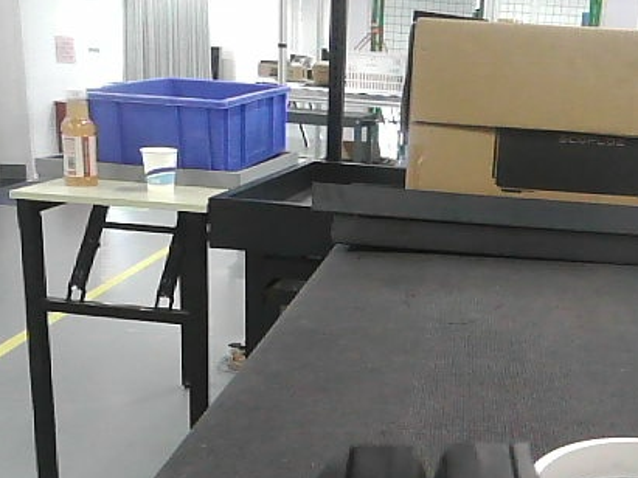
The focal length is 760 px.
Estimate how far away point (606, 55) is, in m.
0.936
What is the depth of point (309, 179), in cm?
184.6
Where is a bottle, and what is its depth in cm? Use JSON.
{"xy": [78, 124], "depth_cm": 144.9}
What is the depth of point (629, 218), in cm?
94.9
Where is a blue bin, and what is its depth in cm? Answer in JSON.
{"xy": [225, 124], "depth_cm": 153.7}
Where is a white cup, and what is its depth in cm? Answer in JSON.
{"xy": [157, 159], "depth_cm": 146.3}
